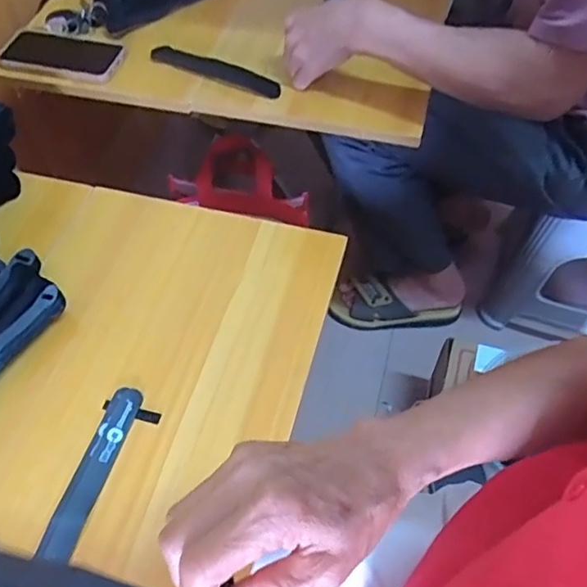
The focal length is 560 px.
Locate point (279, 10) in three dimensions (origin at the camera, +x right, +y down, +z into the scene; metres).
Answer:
(-0.026, -0.496, 1.023)

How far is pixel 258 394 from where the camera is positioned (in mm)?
531

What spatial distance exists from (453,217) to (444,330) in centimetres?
24.3

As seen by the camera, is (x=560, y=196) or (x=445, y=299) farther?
(x=445, y=299)

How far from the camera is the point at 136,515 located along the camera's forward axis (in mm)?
425

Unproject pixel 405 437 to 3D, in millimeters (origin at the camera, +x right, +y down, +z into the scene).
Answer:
(58, 76, 286)

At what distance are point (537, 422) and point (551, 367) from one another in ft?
0.142

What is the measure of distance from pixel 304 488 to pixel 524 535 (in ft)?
0.545

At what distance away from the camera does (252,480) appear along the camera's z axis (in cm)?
22.9

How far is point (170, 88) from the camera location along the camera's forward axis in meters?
0.771

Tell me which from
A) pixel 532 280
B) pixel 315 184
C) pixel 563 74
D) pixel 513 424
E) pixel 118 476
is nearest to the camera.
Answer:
pixel 513 424

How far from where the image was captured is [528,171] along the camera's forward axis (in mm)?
791

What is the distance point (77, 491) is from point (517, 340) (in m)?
0.939

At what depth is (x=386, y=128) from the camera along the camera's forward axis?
71.3cm

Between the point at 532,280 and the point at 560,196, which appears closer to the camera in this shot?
the point at 560,196

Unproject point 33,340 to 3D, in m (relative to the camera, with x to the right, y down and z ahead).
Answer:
(-0.247, 0.046, 0.518)

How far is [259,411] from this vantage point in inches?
20.58

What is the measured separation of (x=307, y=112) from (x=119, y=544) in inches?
21.55

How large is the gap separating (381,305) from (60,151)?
70.7cm

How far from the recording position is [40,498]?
0.445 m

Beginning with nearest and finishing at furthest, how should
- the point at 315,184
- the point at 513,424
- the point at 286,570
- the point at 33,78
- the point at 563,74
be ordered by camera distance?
the point at 286,570, the point at 513,424, the point at 563,74, the point at 33,78, the point at 315,184

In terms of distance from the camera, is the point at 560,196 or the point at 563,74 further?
the point at 560,196

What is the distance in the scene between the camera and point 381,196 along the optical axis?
931 millimetres
